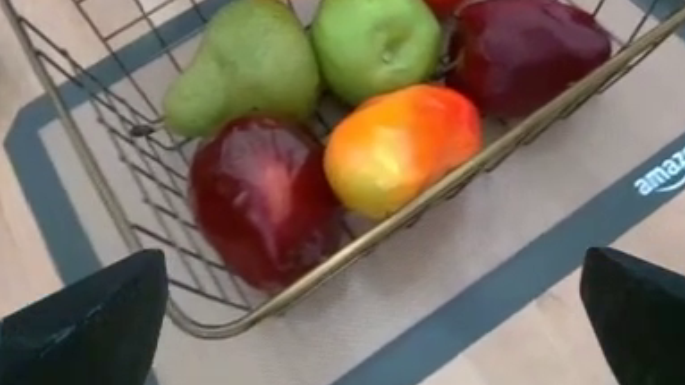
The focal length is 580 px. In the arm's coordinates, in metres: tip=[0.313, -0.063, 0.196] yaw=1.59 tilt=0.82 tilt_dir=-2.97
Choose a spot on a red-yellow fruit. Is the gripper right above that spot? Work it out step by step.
Red-yellow fruit: at (403, 145)
Where the gripper would land: (401, 382)
Error right in the picture ≈ 0.008 m
Error up in the picture ≈ 0.085 m
Picture right, in the arm's axes = (cos(yaw), sin(yaw)) = (cos(1.59), sin(1.59)) = (-0.019, 1.000)
Picture up, in the arm's axes = (-sin(yaw), cos(yaw)) = (-1.000, -0.019)
Move = error right × picture right + error up × picture up = 0.008 × (-0.019, 1.000) + 0.085 × (-1.000, -0.019) = (-0.085, 0.006) m
New position = tip + move = (0.313, -0.063) + (-0.085, 0.006) = (0.228, -0.057) m
Length of the move = √((-0.085)² + 0.006²) = 0.085 m
Lined up (within 0.02 m)? 0.085 ≥ 0.02, so no
